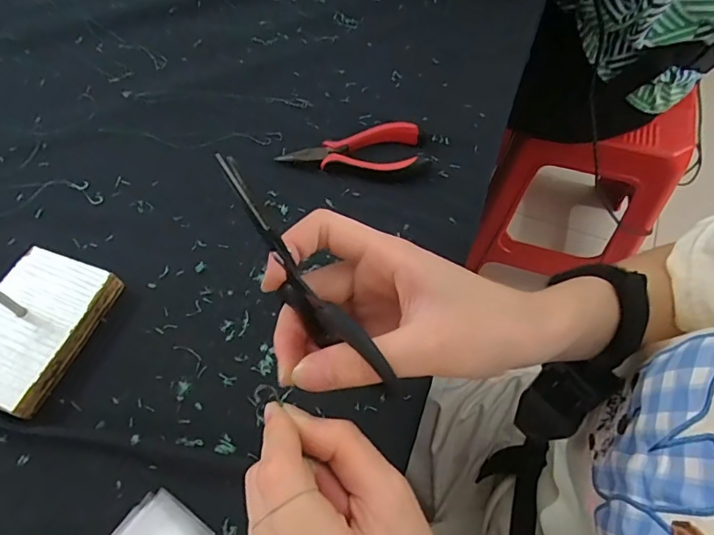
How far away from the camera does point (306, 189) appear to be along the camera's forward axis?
15.01 inches

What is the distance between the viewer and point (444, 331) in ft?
0.64

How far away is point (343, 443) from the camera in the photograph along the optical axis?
18.4 centimetres

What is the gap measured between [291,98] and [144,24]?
7.17 inches

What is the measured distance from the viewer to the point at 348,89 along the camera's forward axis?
0.43 meters

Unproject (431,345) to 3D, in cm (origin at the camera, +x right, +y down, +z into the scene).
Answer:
(2.9, 3.1, 19.1)

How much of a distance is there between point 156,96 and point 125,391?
26.4 cm

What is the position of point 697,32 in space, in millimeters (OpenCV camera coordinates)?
(392, -271, 562)

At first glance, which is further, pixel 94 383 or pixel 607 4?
pixel 607 4

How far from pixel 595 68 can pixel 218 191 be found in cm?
52.8

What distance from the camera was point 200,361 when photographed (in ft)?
1.04

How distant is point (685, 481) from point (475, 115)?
1.001ft

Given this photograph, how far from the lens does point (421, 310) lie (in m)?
0.20

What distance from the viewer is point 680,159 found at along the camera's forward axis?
0.77 metres

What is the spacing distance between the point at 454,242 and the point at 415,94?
0.486ft

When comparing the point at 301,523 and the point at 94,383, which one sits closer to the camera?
the point at 301,523

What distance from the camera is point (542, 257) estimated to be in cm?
101.5

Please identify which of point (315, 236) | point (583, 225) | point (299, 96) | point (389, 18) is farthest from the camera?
point (583, 225)

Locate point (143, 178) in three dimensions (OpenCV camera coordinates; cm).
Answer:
(-17.2, -7.1, 39.3)

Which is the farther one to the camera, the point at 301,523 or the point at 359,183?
the point at 359,183

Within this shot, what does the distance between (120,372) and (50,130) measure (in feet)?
0.79

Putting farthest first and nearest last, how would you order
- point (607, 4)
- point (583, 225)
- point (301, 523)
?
point (583, 225)
point (607, 4)
point (301, 523)

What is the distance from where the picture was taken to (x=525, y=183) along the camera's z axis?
0.88 metres
